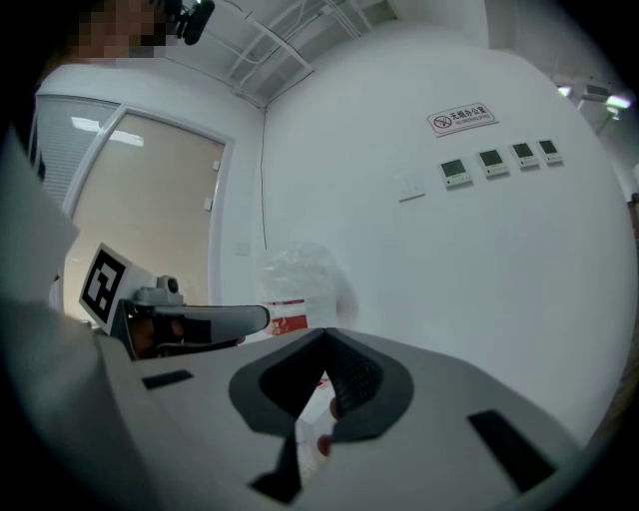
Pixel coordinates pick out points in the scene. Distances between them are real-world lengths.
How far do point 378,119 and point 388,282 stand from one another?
2.198 ft

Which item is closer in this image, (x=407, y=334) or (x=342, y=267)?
(x=407, y=334)

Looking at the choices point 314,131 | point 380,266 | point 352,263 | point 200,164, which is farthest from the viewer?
point 200,164

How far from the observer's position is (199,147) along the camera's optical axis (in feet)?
2.726

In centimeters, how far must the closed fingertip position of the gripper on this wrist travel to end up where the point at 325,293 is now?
32.8

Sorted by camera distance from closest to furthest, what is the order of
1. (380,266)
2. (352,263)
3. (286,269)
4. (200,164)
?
(286,269), (380,266), (352,263), (200,164)

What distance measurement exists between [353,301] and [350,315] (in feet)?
0.180

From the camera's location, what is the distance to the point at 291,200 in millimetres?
778

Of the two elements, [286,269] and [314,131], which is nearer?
[286,269]

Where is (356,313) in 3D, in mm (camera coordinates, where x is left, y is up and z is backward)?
(-125, -212, -508)

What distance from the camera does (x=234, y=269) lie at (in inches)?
34.78

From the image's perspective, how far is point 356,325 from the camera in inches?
19.76

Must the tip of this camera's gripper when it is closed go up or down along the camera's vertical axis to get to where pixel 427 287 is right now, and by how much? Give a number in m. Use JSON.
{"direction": "down", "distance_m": 0.045}

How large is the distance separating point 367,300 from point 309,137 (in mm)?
908

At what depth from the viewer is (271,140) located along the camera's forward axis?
103.2 centimetres

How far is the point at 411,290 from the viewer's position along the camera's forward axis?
40.7 cm

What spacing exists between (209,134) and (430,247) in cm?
163.0

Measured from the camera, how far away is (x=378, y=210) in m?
0.488

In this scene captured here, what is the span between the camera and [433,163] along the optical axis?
0.375 metres

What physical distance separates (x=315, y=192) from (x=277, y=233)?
1.037 ft

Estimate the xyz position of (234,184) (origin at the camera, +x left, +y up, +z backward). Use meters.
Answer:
(0.658, 0.527, -0.980)

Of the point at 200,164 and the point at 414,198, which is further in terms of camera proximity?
the point at 200,164

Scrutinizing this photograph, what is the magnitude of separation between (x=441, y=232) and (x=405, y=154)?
0.299 meters

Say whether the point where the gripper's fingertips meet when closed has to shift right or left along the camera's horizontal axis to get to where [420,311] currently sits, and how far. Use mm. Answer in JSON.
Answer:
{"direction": "right", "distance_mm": 299}

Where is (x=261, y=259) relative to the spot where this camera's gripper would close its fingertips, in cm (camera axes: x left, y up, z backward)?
(15.9, 3.7, -28.9)

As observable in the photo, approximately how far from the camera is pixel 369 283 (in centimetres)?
49.1

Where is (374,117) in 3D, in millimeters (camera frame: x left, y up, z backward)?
(-232, 599, -503)
